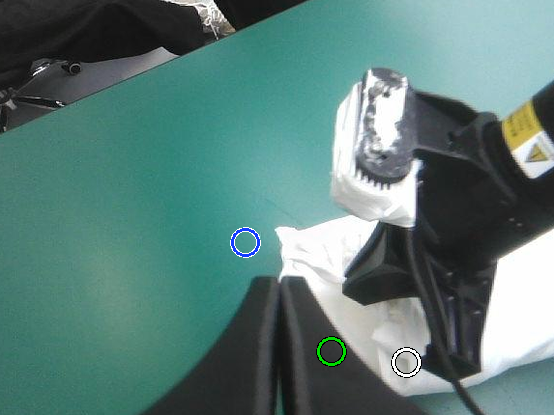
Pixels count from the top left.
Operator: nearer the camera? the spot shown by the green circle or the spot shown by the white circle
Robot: spot shown by the green circle
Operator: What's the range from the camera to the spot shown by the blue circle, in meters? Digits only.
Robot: 0.495
